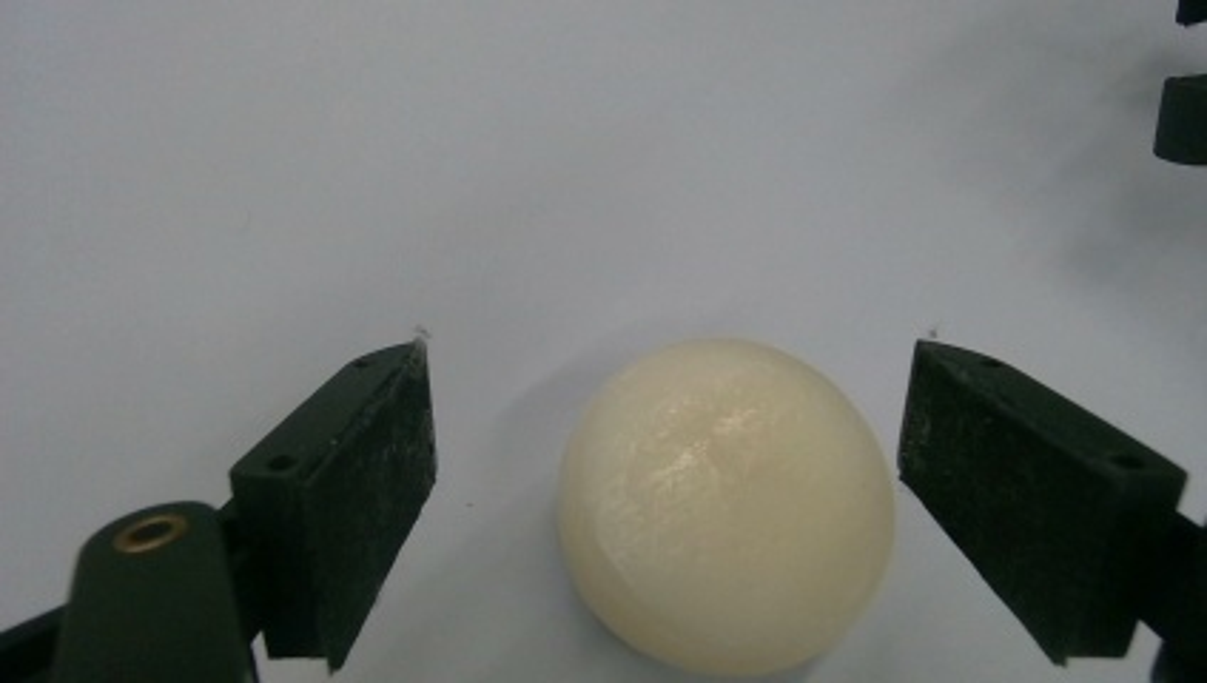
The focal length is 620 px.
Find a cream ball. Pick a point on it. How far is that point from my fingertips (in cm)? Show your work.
Where the fingertips would meet: at (656, 382), depth ≈ 11.4 cm
Cream ball: at (727, 490), depth ≈ 11.5 cm
Forward = object depth − fingertip depth = 11.5 − 11.4 = 0.1 cm
Right of the fingertips ≈ 1.3 cm
Down from the fingertips ≈ 2.0 cm
Total distance = √(forward² + right² + down²) = √(0.1² + 1.3² + 2.0²) = 2.4 cm
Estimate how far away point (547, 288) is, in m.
0.180
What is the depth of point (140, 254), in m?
0.179
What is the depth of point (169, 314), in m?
0.169
